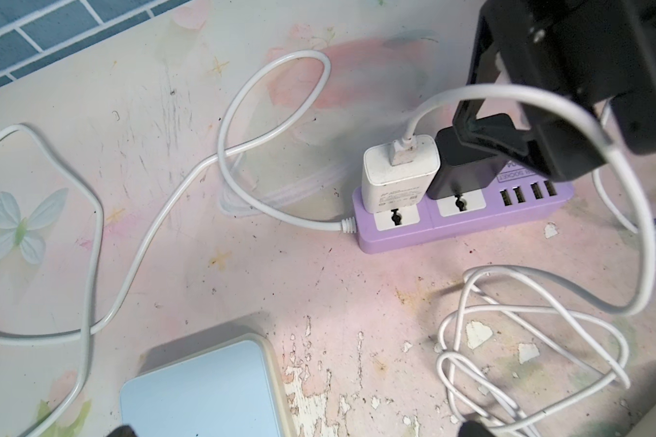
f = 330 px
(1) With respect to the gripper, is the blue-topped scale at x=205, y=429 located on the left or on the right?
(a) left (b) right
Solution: a
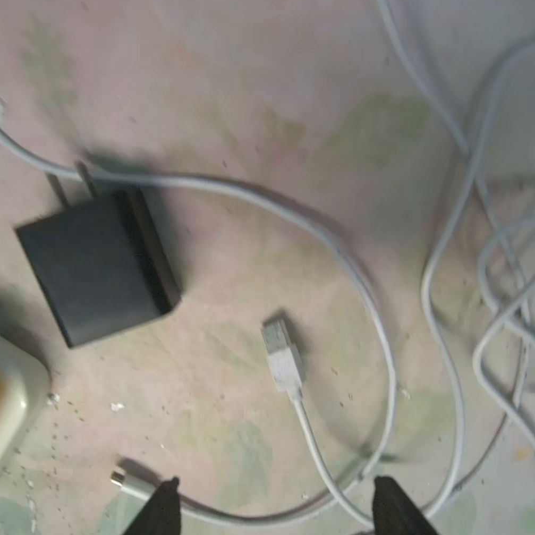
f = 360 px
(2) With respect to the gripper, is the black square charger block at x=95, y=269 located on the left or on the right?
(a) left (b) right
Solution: a
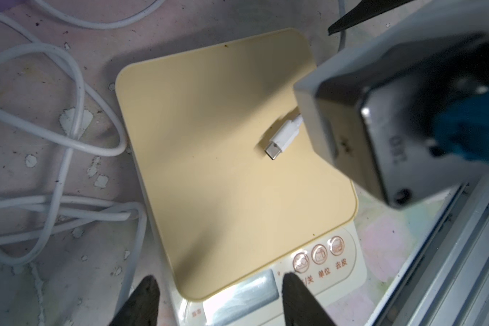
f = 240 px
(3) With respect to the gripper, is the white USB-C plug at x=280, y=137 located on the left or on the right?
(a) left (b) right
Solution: b
